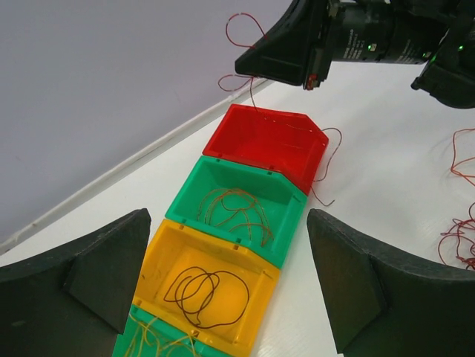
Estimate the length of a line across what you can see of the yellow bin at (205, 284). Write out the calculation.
Real span ~ 11.8 cm
Opposite edges: (187, 332), (221, 239)
Apparent span = sqrt((221 - 187)**2 + (332 - 239)**2) = 99 px
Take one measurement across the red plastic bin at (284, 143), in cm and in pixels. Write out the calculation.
Real span ~ 17.9 cm
Opposite edges: (221, 122), (319, 160)
Apparent span = sqrt((319 - 221)**2 + (160 - 122)**2) = 105 px
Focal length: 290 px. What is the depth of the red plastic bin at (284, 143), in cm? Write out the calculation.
Distance from the camera = focal length * real span / apparent span = 290 * 17.9 / 105 = 49.4 cm
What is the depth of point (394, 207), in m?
0.44
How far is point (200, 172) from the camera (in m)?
0.47
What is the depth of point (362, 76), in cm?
59.6
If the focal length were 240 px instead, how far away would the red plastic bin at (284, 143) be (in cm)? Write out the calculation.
Distance from the camera = focal length * real span / apparent span = 240 * 17.9 / 105 = 40.9 cm
